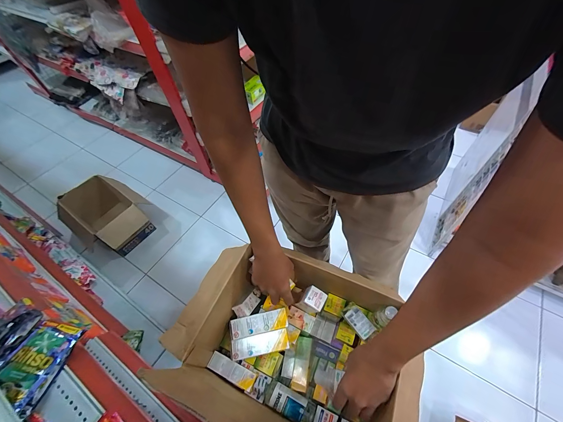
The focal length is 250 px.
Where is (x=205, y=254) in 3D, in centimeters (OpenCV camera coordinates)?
(-40.6, 23.4, 131.7)

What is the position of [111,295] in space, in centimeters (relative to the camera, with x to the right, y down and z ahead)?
(-75.5, 37.6, 109.2)

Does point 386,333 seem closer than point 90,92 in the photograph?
Yes

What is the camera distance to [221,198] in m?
1.474

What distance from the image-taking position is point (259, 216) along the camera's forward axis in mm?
402

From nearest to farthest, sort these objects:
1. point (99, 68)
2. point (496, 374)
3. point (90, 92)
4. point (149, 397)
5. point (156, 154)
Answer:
point (149, 397) → point (496, 374) → point (99, 68) → point (156, 154) → point (90, 92)

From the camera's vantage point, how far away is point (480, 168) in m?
1.003

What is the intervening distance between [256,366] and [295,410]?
0.113 m

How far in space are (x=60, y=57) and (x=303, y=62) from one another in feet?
6.935

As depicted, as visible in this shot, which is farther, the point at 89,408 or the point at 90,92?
the point at 90,92

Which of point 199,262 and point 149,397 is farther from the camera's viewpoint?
point 199,262

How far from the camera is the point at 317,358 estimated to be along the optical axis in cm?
57.1

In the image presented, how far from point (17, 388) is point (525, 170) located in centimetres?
68.0

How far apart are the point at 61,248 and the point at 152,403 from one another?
1039 mm

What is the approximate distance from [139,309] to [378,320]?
1003 millimetres

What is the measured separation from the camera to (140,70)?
1337mm

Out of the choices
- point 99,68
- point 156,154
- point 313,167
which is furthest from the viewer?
point 156,154

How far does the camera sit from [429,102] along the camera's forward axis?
216 mm

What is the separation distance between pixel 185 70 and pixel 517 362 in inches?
60.81

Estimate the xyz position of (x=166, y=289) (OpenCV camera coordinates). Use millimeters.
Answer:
(-559, 380, 1200)

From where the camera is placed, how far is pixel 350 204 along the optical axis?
0.498m

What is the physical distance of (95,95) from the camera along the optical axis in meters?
1.915

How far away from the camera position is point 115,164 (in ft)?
5.779
